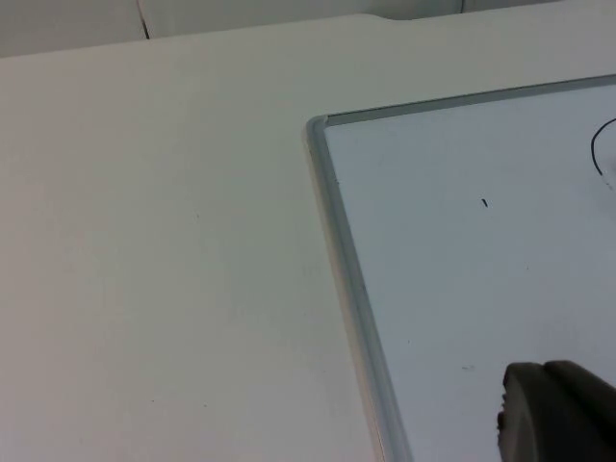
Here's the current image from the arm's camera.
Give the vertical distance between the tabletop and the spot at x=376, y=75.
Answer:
Its height is 0.000 m.
